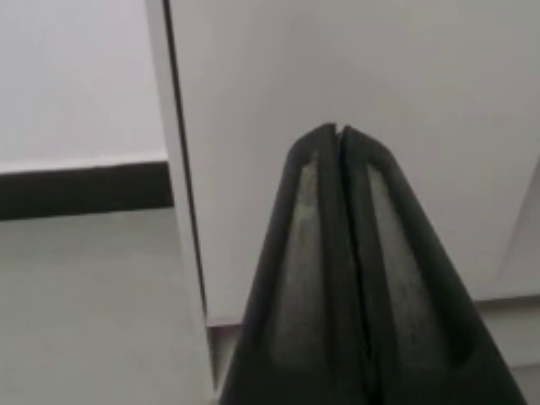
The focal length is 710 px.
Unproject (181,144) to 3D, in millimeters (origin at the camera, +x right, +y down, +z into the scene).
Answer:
(-49, -33, 395)

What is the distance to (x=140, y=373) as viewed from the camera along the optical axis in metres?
0.66

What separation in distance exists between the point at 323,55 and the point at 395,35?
0.128 feet

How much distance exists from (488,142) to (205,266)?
0.20 m

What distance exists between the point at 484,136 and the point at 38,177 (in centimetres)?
46.3

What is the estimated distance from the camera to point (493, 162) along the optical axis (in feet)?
1.48

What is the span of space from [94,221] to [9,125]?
0.435ft

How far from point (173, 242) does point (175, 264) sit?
0.03m

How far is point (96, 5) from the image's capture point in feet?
1.98

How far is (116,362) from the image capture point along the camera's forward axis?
665mm

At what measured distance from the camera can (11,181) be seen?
28.06 inches

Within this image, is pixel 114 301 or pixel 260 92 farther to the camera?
pixel 114 301

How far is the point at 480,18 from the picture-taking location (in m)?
0.37

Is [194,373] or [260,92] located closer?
[260,92]

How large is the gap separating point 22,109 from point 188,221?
1.002 feet

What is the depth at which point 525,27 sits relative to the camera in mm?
375

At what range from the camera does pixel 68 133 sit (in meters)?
0.69

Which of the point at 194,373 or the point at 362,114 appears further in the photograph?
the point at 194,373

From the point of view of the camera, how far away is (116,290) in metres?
0.71

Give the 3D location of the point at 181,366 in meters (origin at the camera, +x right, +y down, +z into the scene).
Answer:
(-0.081, 0.151, 0.663)

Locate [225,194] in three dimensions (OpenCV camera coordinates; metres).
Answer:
(-0.027, -0.005, 0.433)
